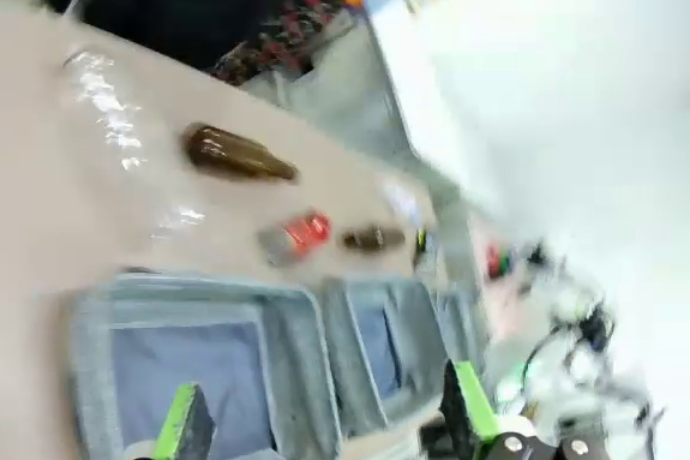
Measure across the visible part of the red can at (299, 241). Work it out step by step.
Real span: about 5.3 cm
Edges: (290, 220), (305, 254)
Span in pixels = sqrt((305 - 290)^2 + (254 - 220)^2) = 37 px
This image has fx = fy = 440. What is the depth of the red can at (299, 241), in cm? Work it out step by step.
Distance from the camera = focal length * real span / span in pixels = 440 * 5.3 / 37 = 63.0 cm
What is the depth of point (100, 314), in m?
0.312
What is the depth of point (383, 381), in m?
0.761
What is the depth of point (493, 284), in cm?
212.5
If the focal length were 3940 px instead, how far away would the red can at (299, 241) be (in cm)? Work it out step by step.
Distance from the camera = focal length * real span / span in pixels = 3940 * 5.3 / 37 = 564.4 cm
